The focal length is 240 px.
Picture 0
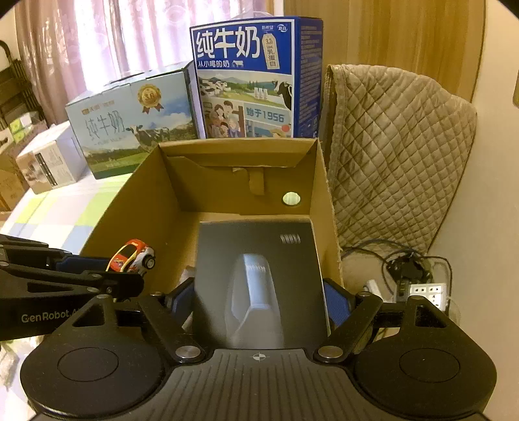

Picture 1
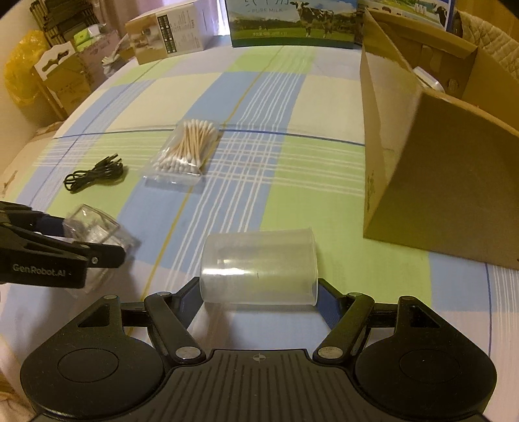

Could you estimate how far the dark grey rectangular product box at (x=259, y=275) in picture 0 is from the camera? approximately 5.0 inches
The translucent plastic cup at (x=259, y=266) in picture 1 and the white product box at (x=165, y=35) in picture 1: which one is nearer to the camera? the translucent plastic cup
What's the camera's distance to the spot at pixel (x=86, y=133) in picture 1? approximately 13.0 inches
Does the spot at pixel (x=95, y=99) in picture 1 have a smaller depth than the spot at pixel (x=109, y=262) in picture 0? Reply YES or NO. NO
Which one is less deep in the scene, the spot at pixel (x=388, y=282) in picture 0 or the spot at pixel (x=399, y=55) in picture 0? the spot at pixel (x=399, y=55) in picture 0
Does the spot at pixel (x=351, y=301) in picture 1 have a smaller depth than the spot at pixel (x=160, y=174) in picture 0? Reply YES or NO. YES
